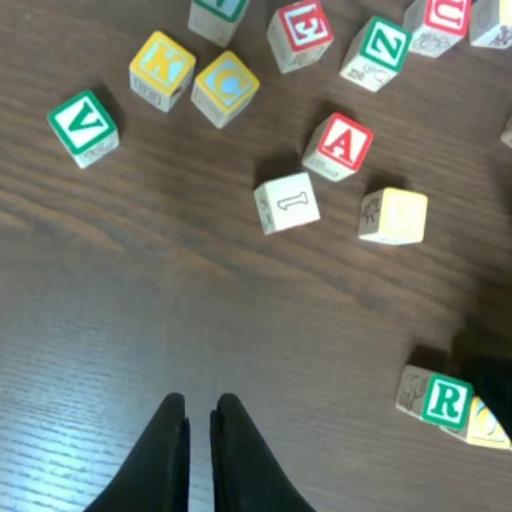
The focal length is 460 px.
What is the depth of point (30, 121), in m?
0.29
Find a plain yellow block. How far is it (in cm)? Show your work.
Pixel: (393, 214)
Edges: (389, 243), (396, 188)
Size in the image = √((396 - 389)² + (243 - 188)²) = 55 px
True size ≈ 3.5 cm
Depth = focal length · true size / size in the image = 460 · 3.5 / 55 = 29.3 cm
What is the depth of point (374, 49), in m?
0.29
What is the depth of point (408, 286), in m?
0.32
